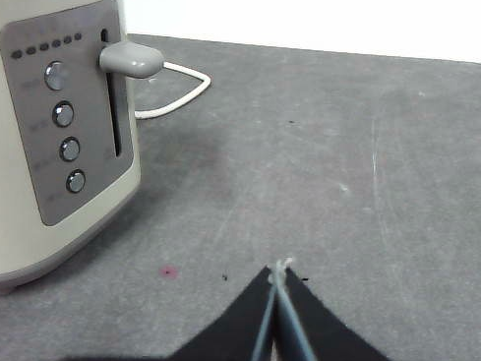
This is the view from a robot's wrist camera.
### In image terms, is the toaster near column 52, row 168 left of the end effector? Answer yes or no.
Yes.

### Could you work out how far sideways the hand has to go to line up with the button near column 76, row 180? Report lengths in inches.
Left by 4.6 inches.

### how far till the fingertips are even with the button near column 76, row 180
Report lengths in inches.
4.8 inches.

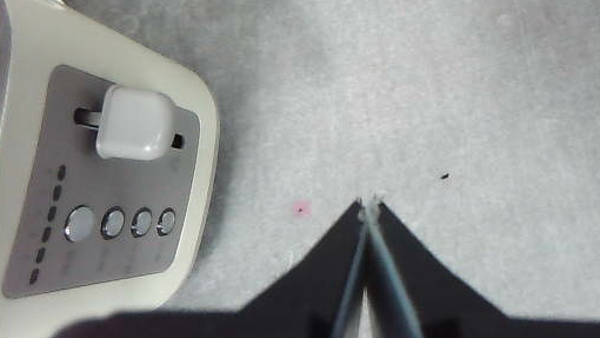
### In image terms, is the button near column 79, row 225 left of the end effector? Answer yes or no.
Yes.

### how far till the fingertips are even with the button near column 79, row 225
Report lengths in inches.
2.5 inches.

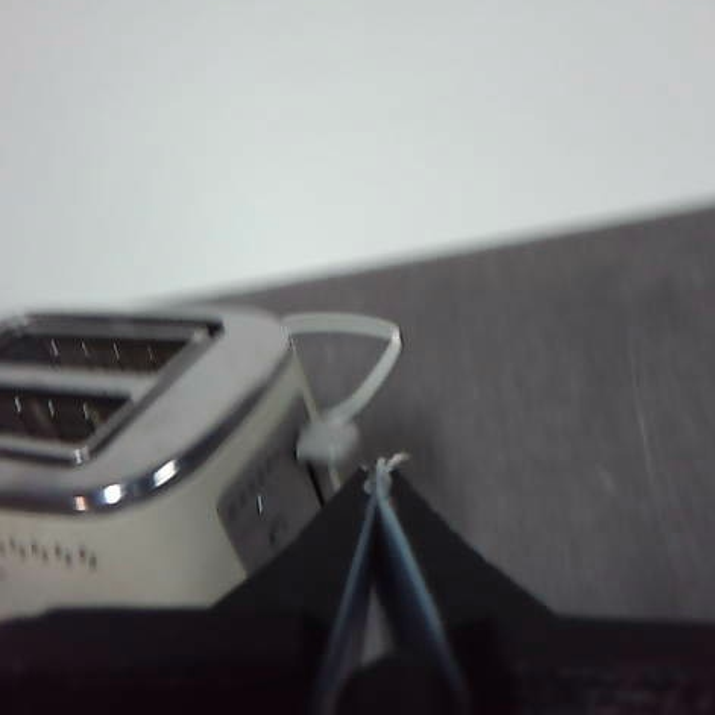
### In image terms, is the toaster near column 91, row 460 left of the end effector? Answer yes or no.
Yes.

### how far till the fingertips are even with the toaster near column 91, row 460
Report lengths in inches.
5.5 inches.

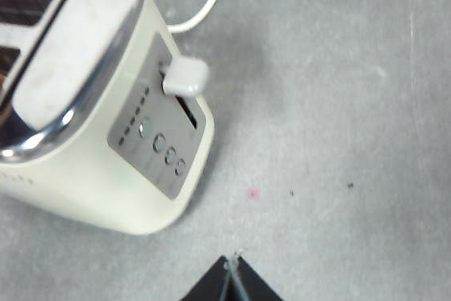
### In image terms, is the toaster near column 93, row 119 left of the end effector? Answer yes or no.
Yes.

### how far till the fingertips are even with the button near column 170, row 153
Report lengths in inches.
6.2 inches.

